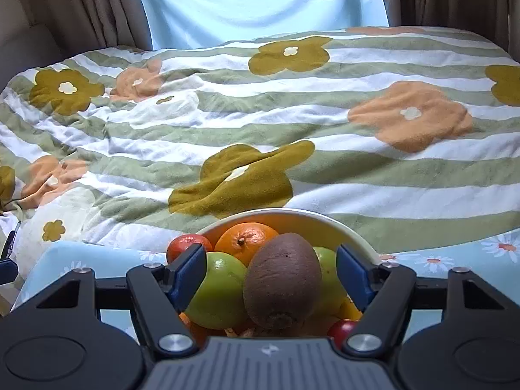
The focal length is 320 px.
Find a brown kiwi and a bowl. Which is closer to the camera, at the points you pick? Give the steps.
Brown kiwi: at (282, 286), depth ≈ 17.2 cm
Bowl: at (316, 228), depth ≈ 26.8 cm
Depths: 17.2 < 26.8
Answer: brown kiwi
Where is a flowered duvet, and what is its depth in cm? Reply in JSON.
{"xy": [419, 137], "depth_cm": 60.6}
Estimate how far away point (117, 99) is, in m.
1.061
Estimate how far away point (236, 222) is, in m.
0.288
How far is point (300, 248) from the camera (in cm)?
19.0
